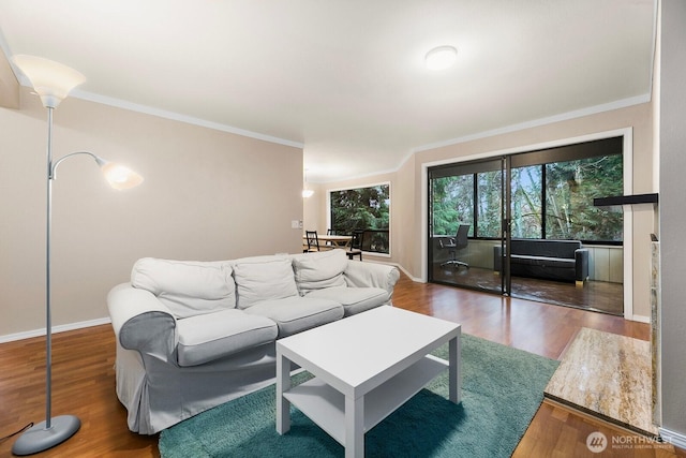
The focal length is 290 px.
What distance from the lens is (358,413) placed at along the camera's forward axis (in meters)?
1.13

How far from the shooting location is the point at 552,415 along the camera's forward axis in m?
1.62

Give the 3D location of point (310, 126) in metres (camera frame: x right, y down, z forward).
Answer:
(-0.46, -1.43, 4.00)

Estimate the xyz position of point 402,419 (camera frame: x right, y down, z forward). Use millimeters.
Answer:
(326, 1047, 1572)

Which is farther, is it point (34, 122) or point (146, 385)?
point (34, 122)

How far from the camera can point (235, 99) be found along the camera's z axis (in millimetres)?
3154

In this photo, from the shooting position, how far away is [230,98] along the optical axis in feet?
10.3

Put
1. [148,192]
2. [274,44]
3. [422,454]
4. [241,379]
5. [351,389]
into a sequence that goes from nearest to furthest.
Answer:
[351,389], [422,454], [241,379], [274,44], [148,192]

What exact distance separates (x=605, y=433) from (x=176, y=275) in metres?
2.74

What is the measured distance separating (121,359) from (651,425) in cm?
298

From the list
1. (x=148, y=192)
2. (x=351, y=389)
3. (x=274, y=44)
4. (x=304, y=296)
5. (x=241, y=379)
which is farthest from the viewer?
(x=148, y=192)

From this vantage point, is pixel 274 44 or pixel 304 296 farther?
pixel 304 296

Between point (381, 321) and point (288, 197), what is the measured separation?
3272 mm

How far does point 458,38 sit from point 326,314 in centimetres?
229

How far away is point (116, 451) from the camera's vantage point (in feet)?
4.55

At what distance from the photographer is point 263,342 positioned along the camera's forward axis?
1831 millimetres

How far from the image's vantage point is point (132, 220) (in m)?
3.31

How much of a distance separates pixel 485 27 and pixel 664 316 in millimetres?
2005

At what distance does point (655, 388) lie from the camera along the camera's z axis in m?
1.51

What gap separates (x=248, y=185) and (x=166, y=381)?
3.13 metres

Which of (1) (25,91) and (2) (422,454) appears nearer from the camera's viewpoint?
(2) (422,454)

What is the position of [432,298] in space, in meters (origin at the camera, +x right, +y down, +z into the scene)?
(1.27, 0.99, 4.08)

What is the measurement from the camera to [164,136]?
352 centimetres
